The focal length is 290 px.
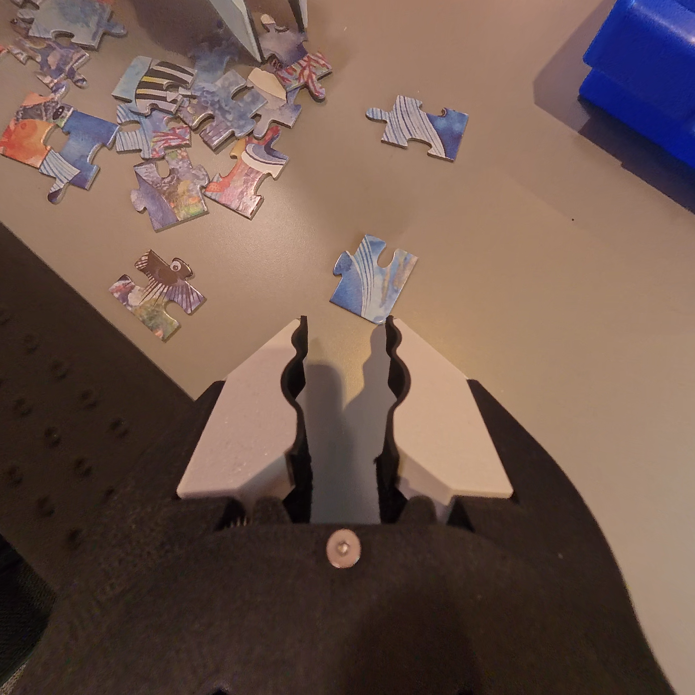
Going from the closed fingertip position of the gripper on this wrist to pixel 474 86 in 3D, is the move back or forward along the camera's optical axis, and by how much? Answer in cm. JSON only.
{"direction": "forward", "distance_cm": 3.4}

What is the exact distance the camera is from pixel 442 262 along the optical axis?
17.0 cm

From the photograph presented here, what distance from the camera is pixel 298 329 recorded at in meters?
0.12

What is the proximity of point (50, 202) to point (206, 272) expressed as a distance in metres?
0.11

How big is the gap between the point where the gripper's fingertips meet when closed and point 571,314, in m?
0.13

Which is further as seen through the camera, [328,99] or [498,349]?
[328,99]

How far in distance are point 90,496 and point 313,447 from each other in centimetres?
10.5

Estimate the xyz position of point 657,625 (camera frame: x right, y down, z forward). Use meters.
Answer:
(0.149, 0.133, 0.140)

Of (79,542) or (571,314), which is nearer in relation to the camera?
(79,542)

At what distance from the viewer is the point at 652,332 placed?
0.529ft

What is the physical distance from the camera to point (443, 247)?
0.17m

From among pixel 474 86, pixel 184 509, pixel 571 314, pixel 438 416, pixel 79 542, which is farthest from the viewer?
pixel 474 86

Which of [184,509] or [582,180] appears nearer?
[184,509]

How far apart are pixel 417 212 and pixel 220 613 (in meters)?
0.19

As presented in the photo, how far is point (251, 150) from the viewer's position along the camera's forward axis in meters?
0.18

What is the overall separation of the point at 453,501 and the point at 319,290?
131mm

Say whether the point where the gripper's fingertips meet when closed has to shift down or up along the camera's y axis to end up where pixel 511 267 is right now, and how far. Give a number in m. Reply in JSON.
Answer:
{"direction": "up", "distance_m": 0.031}

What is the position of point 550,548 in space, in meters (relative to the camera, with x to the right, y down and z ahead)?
(0.037, 0.037, 0.053)

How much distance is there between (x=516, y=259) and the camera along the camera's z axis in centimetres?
16.9

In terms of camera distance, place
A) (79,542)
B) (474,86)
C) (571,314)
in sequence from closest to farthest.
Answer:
(79,542), (571,314), (474,86)

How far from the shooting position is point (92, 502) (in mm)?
136

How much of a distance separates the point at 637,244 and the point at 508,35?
15.9cm

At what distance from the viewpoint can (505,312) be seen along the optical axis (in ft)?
0.54

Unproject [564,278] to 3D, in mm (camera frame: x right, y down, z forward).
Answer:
(124, -39, 167)

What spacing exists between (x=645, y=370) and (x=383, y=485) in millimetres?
155

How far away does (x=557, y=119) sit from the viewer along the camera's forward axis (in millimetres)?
181

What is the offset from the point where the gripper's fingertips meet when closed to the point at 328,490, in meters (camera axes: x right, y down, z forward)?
(-0.011, 0.090, 0.000)
